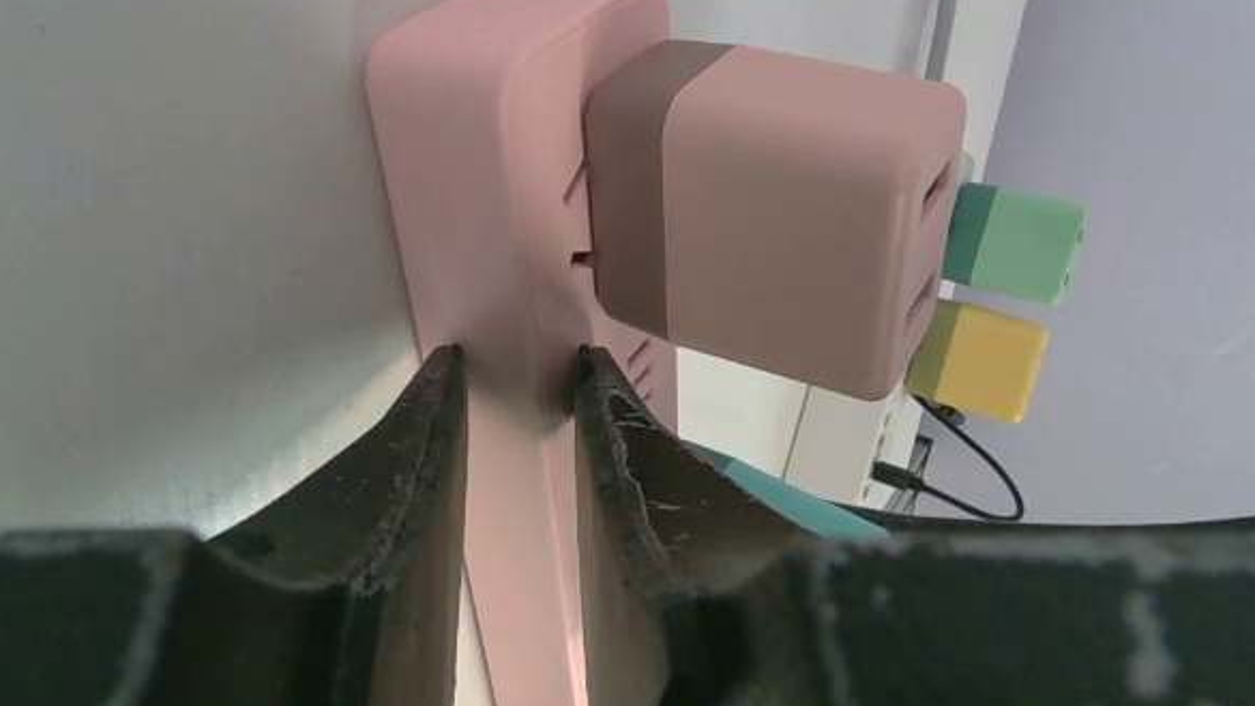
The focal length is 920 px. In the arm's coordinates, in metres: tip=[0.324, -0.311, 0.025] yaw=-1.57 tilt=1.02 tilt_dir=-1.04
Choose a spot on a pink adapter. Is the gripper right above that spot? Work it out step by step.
Pink adapter: pixel (730, 230)
Going straight down, the gripper lands at: (437, 334)
Gap right in the image ≈ 0.003 m
Gap up in the image ≈ 0.030 m
Image right, in the arm's axes = (cos(yaw), sin(yaw)) = (cos(-1.57), sin(-1.57)) = (0.001, -1.000)
Image up, in the arm's axes = (-sin(yaw), cos(yaw)) = (1.000, 0.001)
Move = gap right × image right + gap up × image up = 0.003 × (0.001, -1.000) + 0.030 × (1.000, 0.001) = (0.030, -0.003) m
Goal = tip + move = (0.324, -0.311) + (0.030, -0.003) = (0.354, -0.314) m
Distance to move = √(0.030² + (-0.003)²) = 0.030 m
Lined up (within 0.02 m)? 0.030 ≥ 0.02, so no
